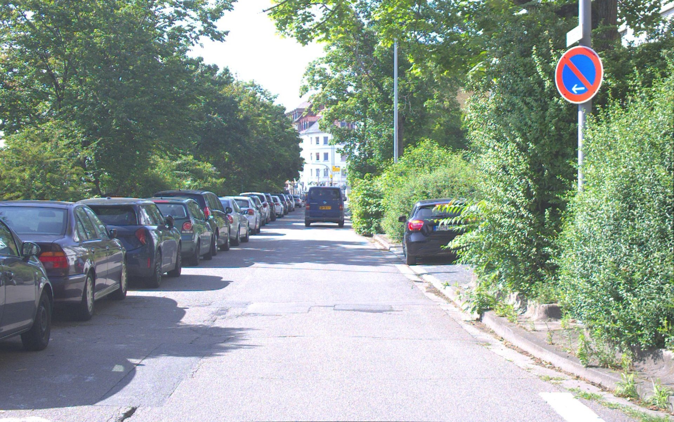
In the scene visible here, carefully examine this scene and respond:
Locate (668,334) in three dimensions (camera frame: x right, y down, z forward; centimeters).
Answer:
(261, 99, 941)

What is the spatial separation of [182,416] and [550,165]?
641cm

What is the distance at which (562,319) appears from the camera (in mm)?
13088

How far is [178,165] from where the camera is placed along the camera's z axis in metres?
43.0

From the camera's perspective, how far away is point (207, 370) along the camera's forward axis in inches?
413

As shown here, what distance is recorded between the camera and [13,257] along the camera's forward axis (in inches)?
418

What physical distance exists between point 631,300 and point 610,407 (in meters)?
1.40

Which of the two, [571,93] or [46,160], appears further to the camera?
[46,160]

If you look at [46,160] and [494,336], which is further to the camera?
[46,160]

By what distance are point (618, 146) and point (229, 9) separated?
75.8 feet

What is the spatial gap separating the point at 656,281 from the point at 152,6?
25965 mm

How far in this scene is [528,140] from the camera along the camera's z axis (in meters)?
13.4

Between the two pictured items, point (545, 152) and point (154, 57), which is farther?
point (154, 57)

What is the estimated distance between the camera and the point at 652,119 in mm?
11661

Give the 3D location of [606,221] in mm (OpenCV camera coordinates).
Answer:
(2456, 133, 10878)

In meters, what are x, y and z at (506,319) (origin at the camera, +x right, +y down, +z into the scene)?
(2.00, 1.30, 13.96)

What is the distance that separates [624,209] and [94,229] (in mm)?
6799

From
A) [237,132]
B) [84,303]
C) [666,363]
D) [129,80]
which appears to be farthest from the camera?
[237,132]

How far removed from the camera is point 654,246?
10.1 meters

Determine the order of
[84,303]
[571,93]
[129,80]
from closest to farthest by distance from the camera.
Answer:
[571,93] → [84,303] → [129,80]

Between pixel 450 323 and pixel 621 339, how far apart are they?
15.4 feet

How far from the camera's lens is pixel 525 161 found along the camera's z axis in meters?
13.5

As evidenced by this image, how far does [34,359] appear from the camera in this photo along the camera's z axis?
11.2 metres
